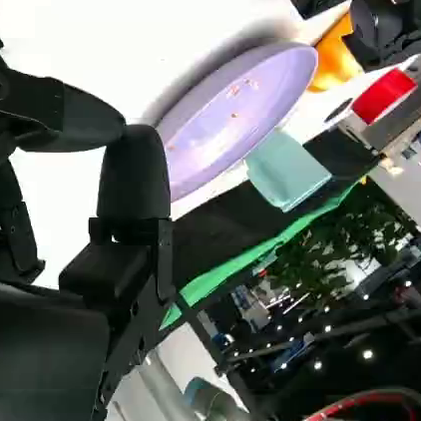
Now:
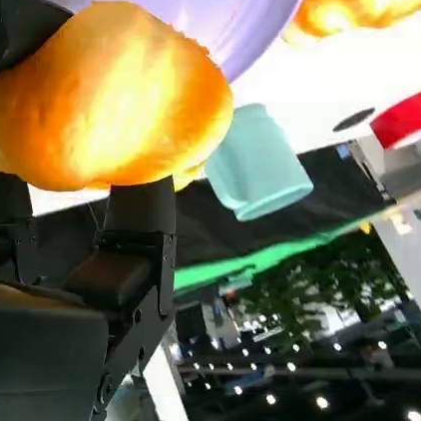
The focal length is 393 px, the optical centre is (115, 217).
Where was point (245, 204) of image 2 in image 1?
[289, 201]
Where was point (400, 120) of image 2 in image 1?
[373, 99]
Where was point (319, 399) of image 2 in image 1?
[365, 352]
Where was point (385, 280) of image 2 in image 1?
[393, 221]
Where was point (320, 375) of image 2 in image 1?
[358, 329]
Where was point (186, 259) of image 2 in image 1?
[231, 252]
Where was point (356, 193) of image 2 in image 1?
[352, 158]
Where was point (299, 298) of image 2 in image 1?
[318, 260]
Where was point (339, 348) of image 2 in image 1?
[367, 298]
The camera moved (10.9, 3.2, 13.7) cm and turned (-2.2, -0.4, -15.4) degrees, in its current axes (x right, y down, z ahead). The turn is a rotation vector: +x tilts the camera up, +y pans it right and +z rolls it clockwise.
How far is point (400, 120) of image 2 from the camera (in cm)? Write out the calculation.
In image 1: (373, 99)
Lens distortion: too large to triangulate
Depth by eye: about 53.7 cm
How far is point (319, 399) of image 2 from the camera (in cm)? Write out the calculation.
In image 1: (365, 352)
Lens distortion: too large to triangulate
Depth by eye: about 423.4 cm
